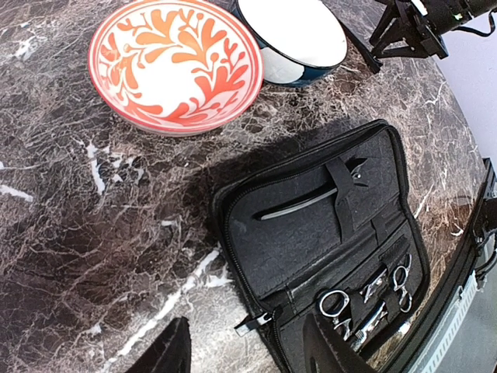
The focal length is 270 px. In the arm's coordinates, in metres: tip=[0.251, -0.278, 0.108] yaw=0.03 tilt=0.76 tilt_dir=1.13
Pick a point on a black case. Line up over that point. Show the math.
Black case: at (328, 245)
Going straight down, the gripper lands at: (195, 294)
Gap right in the image ~ 0.110 m
Gap up in the image ~ 0.034 m
Image right, in the arm's axes = (cos(yaw), sin(yaw)) = (cos(0.03), sin(0.03)) = (1.000, 0.030)
Image up, in the arm's axes = (-sin(yaw), cos(yaw)) = (-0.030, 1.000)
Move = gap right * image right + gap up * image up = 0.110 * (1.000, 0.030) + 0.034 * (-0.030, 1.000) = (0.109, 0.037) m
Goal = tip + move = (0.251, -0.278) + (0.109, 0.037) = (0.360, -0.241) m
Distance to move = sqrt(0.109**2 + 0.037**2) = 0.115 m
Lined up before moving (within 0.02 m)? 0.115 >= 0.02, so no
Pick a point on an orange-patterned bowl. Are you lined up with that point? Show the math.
Orange-patterned bowl: at (175, 65)
Going straight down, the gripper lands at: (195, 294)
Gap right in the image ~ -0.027 m
Gap up in the image ~ 0.172 m
Image right, in the arm's axes = (cos(yaw), sin(yaw)) = (cos(0.03), sin(0.03)) = (1.000, 0.030)
Image up, in the arm's axes = (-sin(yaw), cos(yaw)) = (-0.030, 1.000)
Move = gap right * image right + gap up * image up = -0.027 * (1.000, 0.030) + 0.172 * (-0.030, 1.000) = (-0.032, 0.171) m
Goal = tip + move = (0.251, -0.278) + (-0.032, 0.171) = (0.219, -0.107) m
Distance to move = sqrt((-0.032)**2 + 0.171**2) = 0.174 m
Lined up (within 0.02 m)? 0.174 >= 0.02, so no
